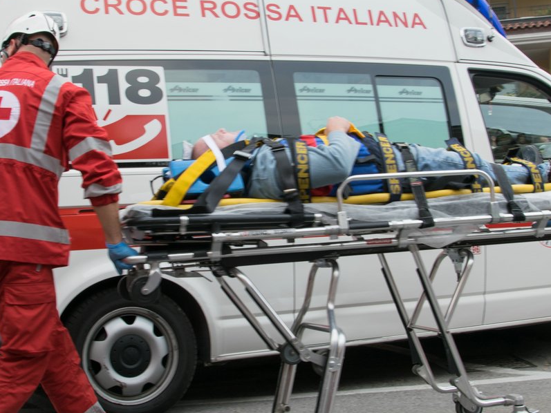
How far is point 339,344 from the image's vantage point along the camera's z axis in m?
3.41

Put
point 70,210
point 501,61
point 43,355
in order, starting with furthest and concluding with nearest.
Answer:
point 501,61 > point 70,210 > point 43,355

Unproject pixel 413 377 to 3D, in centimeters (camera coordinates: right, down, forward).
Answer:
(88, 110, 549)

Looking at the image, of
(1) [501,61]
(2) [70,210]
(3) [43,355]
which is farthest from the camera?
(1) [501,61]

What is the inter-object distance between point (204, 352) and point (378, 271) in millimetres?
1127

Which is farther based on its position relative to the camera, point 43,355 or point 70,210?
point 70,210

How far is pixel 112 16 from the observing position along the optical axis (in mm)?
4537

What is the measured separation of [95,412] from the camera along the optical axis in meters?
3.50

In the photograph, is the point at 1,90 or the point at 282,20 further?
the point at 282,20

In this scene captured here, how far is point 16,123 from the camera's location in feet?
10.9

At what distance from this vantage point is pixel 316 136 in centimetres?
369

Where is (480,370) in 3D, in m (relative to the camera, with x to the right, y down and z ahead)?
(1.35, 1.08, 5.61)

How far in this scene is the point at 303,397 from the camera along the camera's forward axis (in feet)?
16.3

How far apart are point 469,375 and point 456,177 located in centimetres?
221

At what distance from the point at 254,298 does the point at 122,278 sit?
3.06ft

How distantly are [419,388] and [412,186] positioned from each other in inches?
77.0

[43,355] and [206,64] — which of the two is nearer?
[43,355]

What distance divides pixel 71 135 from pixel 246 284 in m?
0.94

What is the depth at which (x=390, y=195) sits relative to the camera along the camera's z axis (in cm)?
356

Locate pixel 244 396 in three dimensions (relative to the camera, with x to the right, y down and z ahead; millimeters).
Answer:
(-192, 1164, 5183)

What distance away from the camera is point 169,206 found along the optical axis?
3.27 metres

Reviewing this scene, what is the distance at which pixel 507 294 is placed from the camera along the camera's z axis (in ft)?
17.6

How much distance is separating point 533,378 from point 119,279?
2.62 metres
